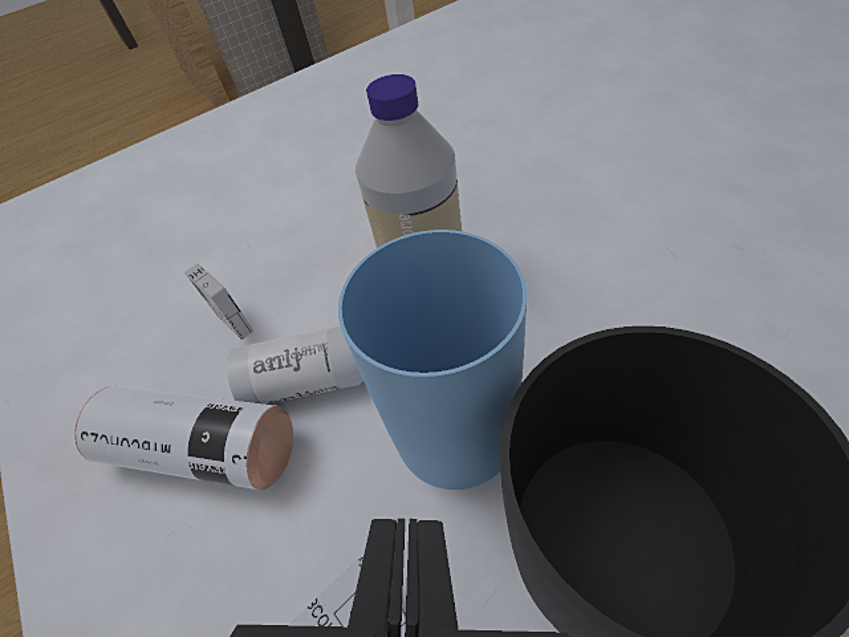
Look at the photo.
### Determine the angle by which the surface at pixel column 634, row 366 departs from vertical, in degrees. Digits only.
2

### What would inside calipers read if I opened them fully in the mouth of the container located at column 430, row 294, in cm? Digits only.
8.4

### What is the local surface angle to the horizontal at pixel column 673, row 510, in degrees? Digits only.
0

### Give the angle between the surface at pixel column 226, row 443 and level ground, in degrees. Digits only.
23

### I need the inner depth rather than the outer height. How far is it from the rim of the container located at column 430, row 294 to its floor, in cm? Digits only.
14.2

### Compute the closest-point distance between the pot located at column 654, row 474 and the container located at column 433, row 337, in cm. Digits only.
0.7

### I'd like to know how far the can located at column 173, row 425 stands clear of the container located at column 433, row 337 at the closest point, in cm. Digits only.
6.8

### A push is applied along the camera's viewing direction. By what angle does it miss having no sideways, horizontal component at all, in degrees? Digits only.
38

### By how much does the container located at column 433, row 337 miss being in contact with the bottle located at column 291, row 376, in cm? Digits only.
1.3

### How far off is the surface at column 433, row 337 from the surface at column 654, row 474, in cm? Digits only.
15.8

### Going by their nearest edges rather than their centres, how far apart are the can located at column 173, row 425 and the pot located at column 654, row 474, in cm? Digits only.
14.9

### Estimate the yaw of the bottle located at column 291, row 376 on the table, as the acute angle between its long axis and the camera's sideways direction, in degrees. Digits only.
9

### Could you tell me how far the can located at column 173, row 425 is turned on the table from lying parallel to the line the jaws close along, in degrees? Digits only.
10

